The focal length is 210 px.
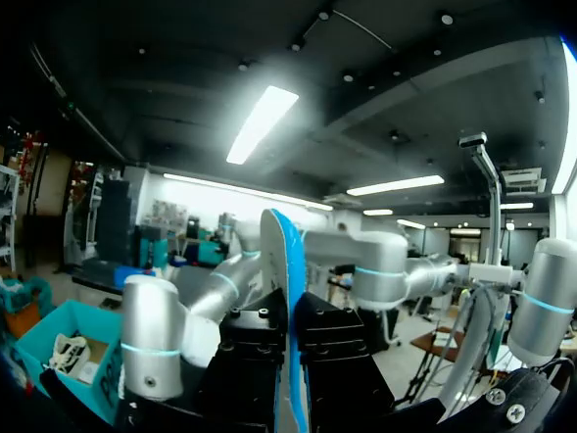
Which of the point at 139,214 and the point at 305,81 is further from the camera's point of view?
the point at 139,214

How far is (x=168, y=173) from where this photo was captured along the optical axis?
4419mm

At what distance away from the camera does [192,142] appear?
146.34 inches

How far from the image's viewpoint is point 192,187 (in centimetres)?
472.7

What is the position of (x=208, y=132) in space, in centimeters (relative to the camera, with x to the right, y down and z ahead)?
(-145.0, -151.0, 332.6)

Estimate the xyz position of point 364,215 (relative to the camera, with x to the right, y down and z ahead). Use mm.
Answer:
(2198, -43, 5694)

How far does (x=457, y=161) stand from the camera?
275.7cm

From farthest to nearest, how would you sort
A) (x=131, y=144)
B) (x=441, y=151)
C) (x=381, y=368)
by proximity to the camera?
1. (x=131, y=144)
2. (x=441, y=151)
3. (x=381, y=368)

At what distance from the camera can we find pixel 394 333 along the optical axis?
245.2cm

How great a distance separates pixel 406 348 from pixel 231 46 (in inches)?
162.23

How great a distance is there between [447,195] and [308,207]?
12.172ft

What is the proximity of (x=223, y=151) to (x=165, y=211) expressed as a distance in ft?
7.02

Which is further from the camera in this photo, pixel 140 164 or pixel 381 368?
pixel 140 164

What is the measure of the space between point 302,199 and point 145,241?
13.096 ft

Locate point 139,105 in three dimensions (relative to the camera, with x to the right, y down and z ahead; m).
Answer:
(-2.509, -1.871, 2.432)

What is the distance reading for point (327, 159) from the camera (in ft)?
12.74

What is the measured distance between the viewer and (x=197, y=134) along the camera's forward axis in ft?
11.15

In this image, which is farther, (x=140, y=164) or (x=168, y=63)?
(x=140, y=164)

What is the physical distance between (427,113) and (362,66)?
43.64 inches

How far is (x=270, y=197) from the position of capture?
17.401 ft

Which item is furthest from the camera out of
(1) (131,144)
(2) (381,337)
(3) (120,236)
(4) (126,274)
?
(1) (131,144)

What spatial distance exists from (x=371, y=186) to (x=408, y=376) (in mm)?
3472

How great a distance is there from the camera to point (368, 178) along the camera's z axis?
439.3cm
